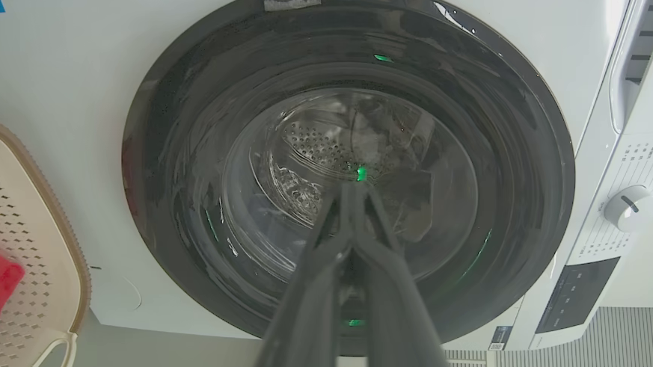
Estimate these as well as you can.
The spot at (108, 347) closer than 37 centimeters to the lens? no
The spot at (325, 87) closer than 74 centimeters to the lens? yes
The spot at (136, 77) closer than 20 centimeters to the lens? no
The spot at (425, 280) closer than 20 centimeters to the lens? no
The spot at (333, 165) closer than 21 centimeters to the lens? no
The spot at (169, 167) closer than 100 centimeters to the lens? yes
